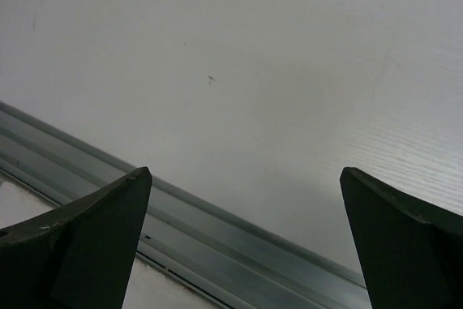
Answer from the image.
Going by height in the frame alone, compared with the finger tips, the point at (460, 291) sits lower.
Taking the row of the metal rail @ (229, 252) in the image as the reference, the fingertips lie above it.
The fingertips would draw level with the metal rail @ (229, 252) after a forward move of 2.6 cm.
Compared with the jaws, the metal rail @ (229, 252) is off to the left.
